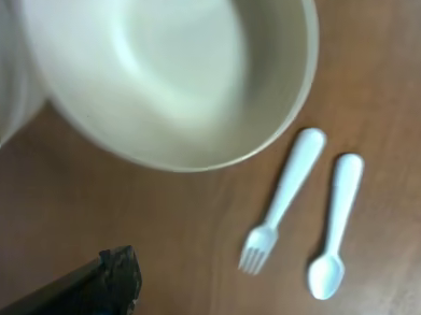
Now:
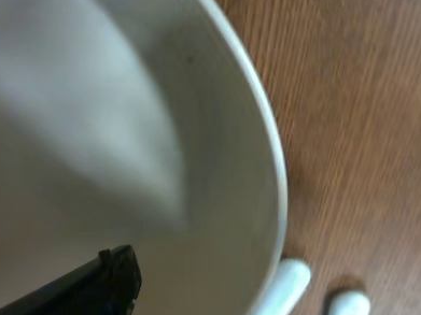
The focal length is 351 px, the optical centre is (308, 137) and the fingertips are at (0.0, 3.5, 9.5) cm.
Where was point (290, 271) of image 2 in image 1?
[311, 135]
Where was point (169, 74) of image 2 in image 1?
[246, 4]
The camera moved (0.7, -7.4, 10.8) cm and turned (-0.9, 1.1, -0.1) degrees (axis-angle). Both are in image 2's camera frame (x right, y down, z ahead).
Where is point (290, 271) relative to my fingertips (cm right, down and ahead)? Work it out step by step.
In image 1: (311, 135)
Lens distortion: small
Without the rotation = (311, 135) rotated by (0.9, -1.1, 0.1) degrees = (304, 129)
Shift in y = 129 - 271 = -142 px
Pixels from centre = 129 - 137 = -8 px
Depth = (focal length · move down - pixels from centre · move ahead) / shift = (351 · (-7.4) - (-8) · 10.8) / (-142) = (-2597.4 - (-86.4)) / (-142) = -2511 / (-142) = 17.7 cm
Right of the camera = (x - centre x) · depth / focal length = (290 - 308) · 17.7 / 351 = -0.9 cm
Down from the camera = (y - centre y) · depth / focal length = (271 - 137) · 17.7 / 351 = 6.8 cm
From the fingertips = (right, down, depth) - fingertips = (-0.9, 6.8, 17.7) - (0.0, 3.5, 9.5) = (-0.9, 3.3, 8.2) cm
Between the fingers? no
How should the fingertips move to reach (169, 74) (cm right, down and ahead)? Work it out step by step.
In image 1: (246, 4)
Lens distortion: small
Without the rotation = (246, 4) rotated by (0.9, -1.1, 0.1) degrees = (239, -3)
Shift in y = -3 - 74 = -77 px
Pixels from centre = -3 - 137 = -140 px
Depth = (focal length · move down - pixels from centre · move ahead) / shift = (351 · (-7.4) - (-140) · 10.8) / (-77) = (-2597.4 - (-1512)) / (-77) = -1085.4 / (-77) = 14.1 cm
Right of the camera = (x - centre x) · depth / focal length = (169 - 308) · 14.1 / 351 = -5.6 cm
Down from the camera = (y - centre y) · depth / focal length = (74 - 137) · 14.1 / 351 = -2.5 cm
From the fingertips = (right, down, depth) - fingertips = (-5.6, -2.5, 14.1) - (0.0, 3.5, 9.5) = (-5.6, -6.0, 4.6) cm
Between the fingers? no
